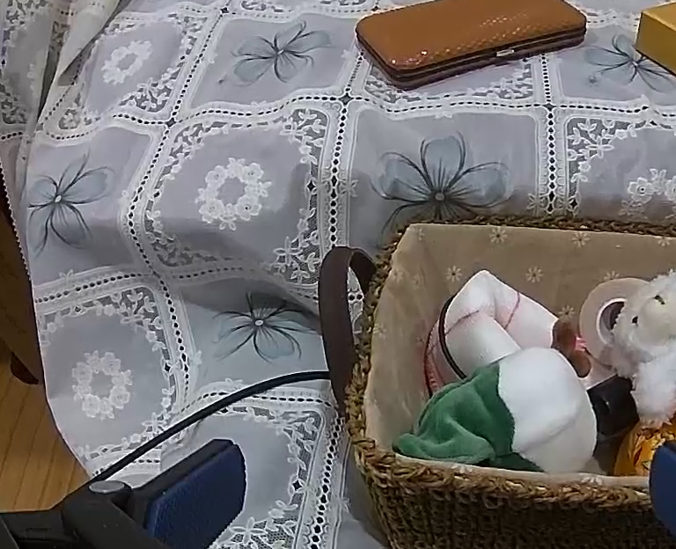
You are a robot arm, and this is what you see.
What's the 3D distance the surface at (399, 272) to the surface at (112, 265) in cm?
19.0
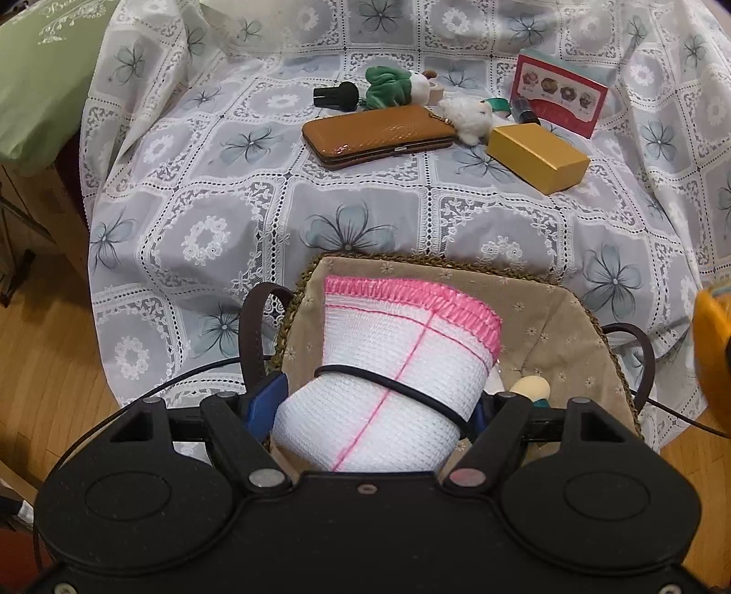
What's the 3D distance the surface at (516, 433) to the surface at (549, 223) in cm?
23.8
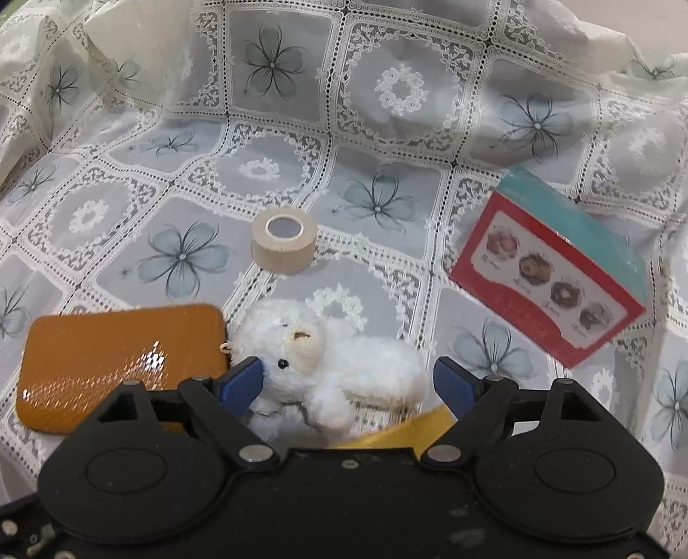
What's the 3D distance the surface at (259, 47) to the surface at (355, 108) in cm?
11.2
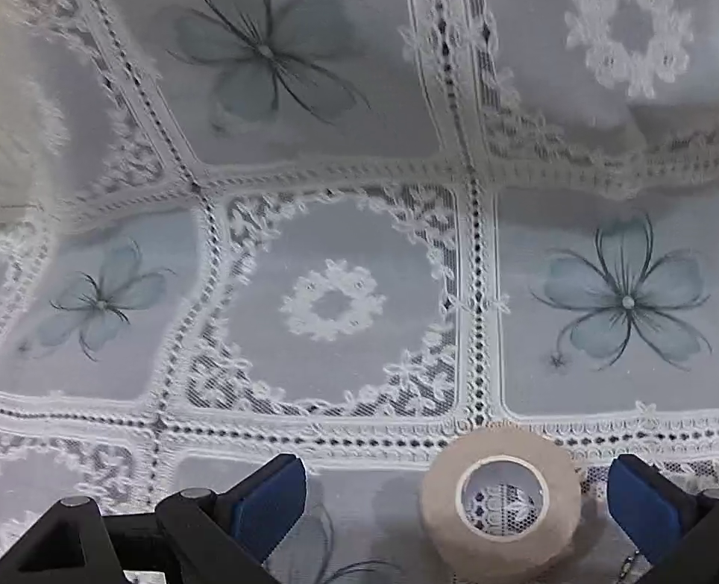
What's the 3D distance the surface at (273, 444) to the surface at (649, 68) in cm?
18.7
